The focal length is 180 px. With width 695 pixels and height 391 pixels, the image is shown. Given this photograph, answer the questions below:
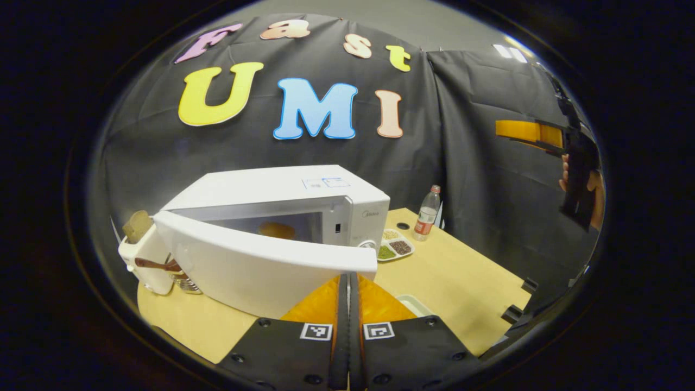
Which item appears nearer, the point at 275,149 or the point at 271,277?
the point at 271,277

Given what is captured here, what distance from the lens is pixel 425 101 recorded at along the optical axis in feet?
2.85

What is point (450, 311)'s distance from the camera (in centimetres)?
28.6

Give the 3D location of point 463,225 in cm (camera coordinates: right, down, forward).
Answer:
(68.5, 17.6, 85.1)

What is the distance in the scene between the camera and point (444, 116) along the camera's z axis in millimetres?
842

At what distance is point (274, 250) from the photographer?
139mm

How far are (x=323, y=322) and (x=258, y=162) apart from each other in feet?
2.15

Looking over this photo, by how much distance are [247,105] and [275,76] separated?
0.606 ft

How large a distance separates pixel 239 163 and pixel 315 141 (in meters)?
0.32

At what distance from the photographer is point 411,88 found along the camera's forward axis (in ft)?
2.69

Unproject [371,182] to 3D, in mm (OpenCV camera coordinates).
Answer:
(120, -98, 863)

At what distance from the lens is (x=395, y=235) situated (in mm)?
623

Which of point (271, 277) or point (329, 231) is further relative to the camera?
point (329, 231)

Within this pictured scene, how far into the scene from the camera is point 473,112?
0.69 meters

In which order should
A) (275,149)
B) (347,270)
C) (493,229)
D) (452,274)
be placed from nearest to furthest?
(347,270), (452,274), (275,149), (493,229)

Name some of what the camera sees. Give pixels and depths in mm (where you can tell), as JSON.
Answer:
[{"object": "white boxy microwave oven", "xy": [282, 217]}, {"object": "pale wooden tabletop", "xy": [461, 282], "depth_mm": 381}]

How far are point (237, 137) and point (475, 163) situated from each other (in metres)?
1.16

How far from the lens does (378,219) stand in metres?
0.32
